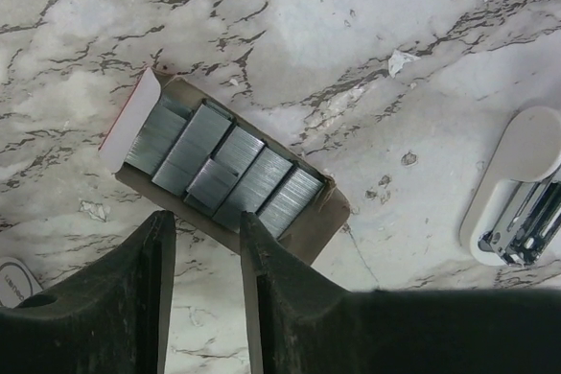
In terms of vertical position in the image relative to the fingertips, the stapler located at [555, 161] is further up.
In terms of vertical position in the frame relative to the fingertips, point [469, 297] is further down.
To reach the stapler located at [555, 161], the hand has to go right.
